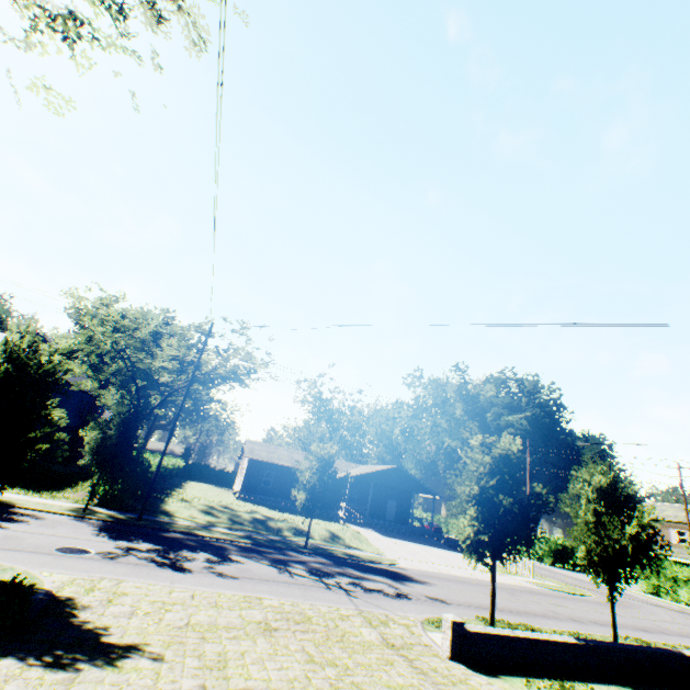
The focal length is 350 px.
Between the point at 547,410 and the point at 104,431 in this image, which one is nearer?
the point at 104,431

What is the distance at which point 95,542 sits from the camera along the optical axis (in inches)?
538

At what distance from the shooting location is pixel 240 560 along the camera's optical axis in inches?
612

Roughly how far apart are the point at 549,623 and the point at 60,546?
1994 cm

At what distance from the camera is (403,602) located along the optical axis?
1397 cm

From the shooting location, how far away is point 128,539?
15.2m

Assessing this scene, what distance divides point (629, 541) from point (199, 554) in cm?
1800

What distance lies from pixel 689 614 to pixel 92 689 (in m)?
40.1

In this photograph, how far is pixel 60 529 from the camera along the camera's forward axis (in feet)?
47.8

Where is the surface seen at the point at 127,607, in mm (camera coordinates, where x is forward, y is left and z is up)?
(8595, 5297, -6420)

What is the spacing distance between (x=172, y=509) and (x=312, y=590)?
619 inches

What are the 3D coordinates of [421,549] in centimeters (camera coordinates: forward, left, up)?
(3020, -664, -1765)

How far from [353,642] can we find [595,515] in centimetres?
1276

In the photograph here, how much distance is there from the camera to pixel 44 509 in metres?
17.1

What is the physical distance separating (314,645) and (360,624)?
8.27ft

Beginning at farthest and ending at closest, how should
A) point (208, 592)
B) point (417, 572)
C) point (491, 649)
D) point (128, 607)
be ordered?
point (417, 572) → point (208, 592) → point (491, 649) → point (128, 607)

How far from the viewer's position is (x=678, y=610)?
27.8m

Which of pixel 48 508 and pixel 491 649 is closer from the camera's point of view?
pixel 491 649

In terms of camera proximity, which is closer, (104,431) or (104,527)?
(104,527)

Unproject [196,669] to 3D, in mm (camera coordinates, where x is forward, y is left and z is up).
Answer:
(6229, 2619, -5766)

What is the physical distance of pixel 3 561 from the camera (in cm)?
996

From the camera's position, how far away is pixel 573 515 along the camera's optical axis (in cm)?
1628

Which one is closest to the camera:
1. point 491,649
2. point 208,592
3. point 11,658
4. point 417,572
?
point 11,658
